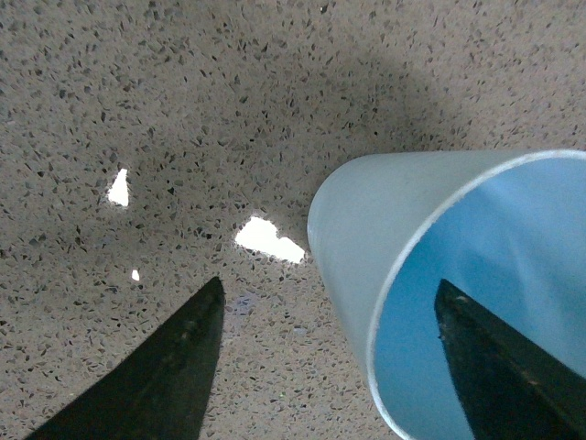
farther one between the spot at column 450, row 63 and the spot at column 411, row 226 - The spot at column 450, row 63
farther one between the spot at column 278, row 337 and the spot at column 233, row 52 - The spot at column 278, row 337
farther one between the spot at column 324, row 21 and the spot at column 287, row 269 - The spot at column 287, row 269
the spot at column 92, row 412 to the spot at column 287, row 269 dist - 0.10 m
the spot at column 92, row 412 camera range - 0.06 m
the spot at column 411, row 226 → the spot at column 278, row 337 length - 0.11 m
